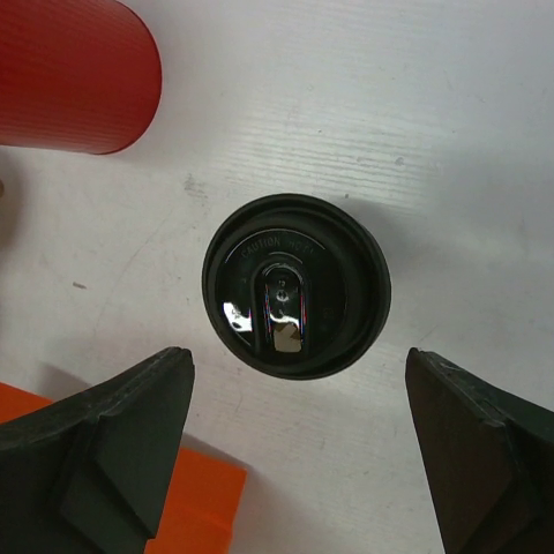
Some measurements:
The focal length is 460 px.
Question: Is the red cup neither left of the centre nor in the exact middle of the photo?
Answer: no

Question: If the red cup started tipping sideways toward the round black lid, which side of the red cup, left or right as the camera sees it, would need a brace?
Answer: right

